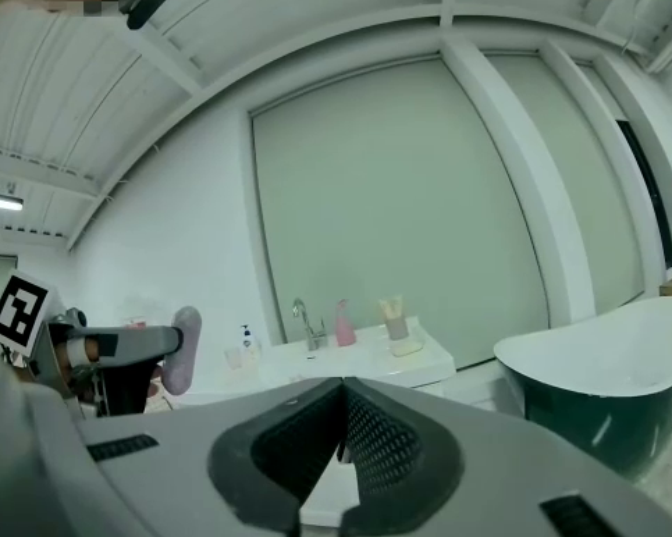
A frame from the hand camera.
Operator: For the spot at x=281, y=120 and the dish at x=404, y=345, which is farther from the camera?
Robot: The spot at x=281, y=120 is more distant.
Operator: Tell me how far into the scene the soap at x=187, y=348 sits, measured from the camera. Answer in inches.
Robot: Roughly 7.9 inches from the viewpoint.
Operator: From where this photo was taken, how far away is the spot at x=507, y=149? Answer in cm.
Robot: Its depth is about 92.6 centimetres.
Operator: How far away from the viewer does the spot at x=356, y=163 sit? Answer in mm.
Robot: The camera is 1233 millimetres from the spot at x=356, y=163.
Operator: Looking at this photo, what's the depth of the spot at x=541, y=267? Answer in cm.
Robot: 87.3 centimetres.
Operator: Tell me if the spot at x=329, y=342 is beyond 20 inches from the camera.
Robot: Yes
